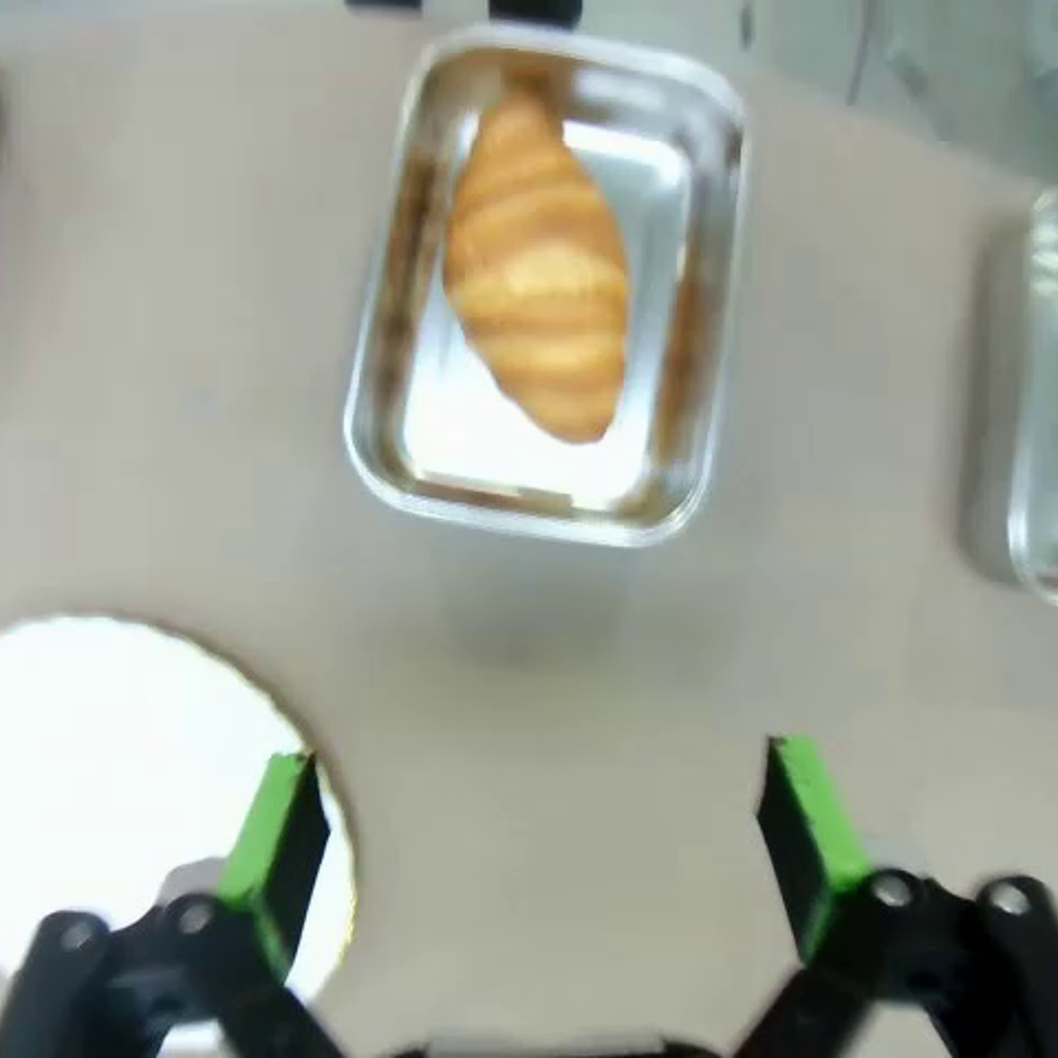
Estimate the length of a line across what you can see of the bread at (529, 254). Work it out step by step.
True size ≈ 6.6 cm
Edge pixels: (446, 254), (624, 254)
Apparent size = 624 − 446 = 178 px
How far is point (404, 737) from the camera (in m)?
0.321
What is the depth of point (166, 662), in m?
0.302
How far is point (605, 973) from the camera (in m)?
0.330
